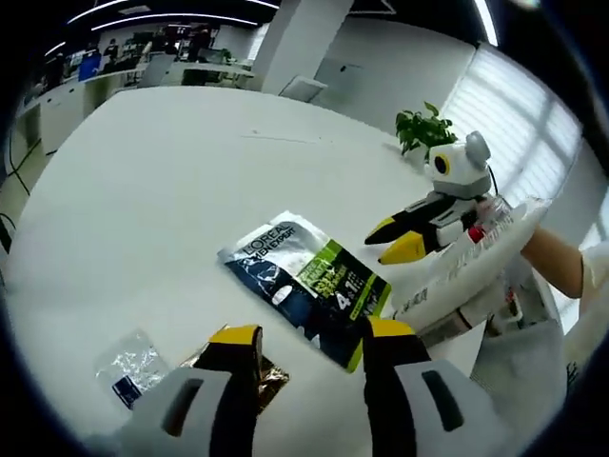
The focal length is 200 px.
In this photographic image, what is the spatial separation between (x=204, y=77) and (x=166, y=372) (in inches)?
125.65

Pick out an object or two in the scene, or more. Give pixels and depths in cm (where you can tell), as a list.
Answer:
- sleeve [595,271]
- clear plastic bag [476,262]
- white pillar [295,38]
- round white table [171,190]: 19.4 cm

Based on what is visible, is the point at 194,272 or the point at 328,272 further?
the point at 328,272

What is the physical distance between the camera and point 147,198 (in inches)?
6.75

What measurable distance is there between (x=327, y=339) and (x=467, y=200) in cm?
21.5

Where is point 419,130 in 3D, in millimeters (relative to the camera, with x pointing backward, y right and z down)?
(-764, 517, -458)

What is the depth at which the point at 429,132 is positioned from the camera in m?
0.712

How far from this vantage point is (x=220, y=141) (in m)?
0.313

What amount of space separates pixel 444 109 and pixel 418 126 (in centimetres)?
171.7

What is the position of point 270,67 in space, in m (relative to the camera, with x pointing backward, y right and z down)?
(-1.896, -0.484, -2.024)

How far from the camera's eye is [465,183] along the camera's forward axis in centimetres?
17.0

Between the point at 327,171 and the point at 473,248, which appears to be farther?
the point at 327,171

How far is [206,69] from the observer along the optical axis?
52.53 inches

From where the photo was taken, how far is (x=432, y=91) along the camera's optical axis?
5.588ft

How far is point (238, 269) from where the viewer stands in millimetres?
164

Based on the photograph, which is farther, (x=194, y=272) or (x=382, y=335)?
(x=194, y=272)

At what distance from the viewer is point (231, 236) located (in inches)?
7.46

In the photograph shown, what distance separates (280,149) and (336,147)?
210 mm
